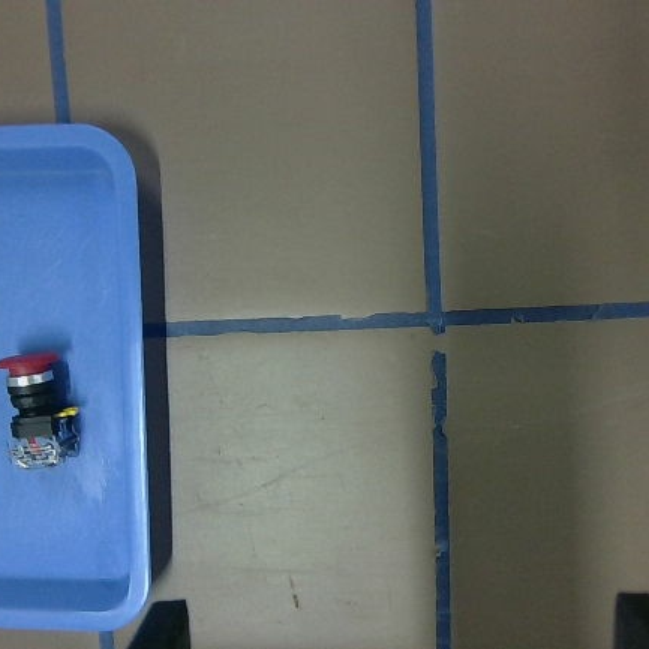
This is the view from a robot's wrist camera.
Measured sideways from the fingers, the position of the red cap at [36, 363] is 21.5 centimeters left.
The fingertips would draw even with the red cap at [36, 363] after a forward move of 29.8 centimeters.
